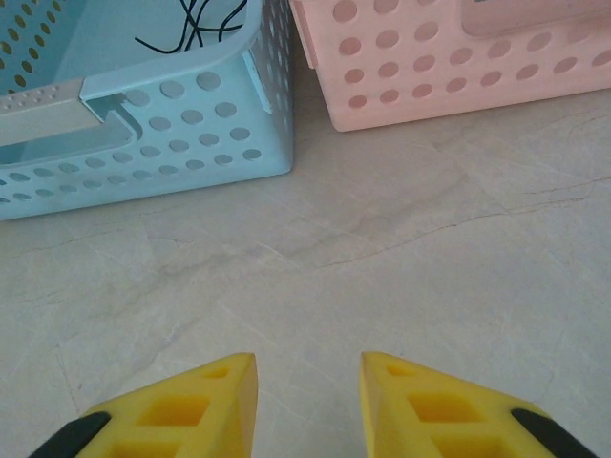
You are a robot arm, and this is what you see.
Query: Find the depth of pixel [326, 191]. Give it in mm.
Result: 185 millimetres or so.
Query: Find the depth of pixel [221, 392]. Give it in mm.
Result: 71 millimetres or so.
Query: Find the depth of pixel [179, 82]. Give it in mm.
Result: 132 millimetres or so.
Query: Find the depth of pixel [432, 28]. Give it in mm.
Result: 138 millimetres or so.
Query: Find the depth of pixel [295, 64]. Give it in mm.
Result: 233 millimetres or so.
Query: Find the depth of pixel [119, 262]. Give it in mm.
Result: 196 millimetres or so.
